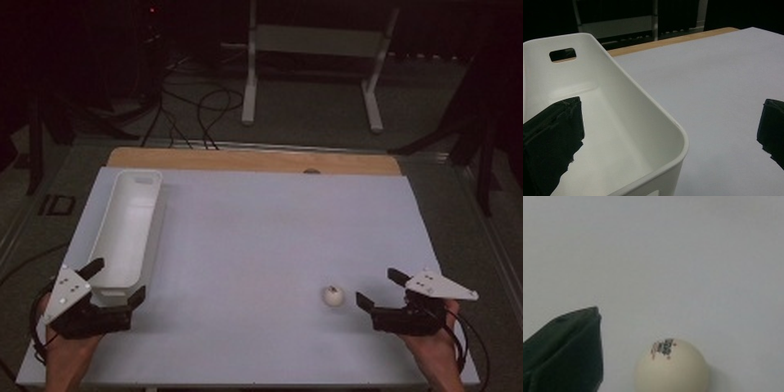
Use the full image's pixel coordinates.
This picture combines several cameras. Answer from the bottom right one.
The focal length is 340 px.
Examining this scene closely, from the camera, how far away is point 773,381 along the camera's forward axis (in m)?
0.188

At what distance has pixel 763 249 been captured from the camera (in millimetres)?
278

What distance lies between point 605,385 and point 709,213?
201mm

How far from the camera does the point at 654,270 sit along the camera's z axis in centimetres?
28.1

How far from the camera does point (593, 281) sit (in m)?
0.284

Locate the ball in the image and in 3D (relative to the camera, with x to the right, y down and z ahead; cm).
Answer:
(672, 377), at (0.9, 4.0, 16.2)

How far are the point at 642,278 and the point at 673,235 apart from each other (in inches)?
2.46

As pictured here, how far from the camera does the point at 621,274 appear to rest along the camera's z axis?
28.5 centimetres

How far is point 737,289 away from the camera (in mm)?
249

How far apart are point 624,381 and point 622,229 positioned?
172 millimetres

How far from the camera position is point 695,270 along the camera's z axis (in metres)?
0.273

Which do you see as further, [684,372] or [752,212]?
[752,212]

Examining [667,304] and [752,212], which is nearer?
[667,304]

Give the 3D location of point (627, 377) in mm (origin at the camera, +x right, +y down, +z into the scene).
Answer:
(-15, 51, 210)

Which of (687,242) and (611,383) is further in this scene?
(687,242)

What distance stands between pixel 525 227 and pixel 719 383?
264 mm

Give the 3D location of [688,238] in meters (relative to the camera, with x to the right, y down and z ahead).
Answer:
(0.033, -0.051, 0.307)

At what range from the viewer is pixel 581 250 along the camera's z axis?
0.318 m
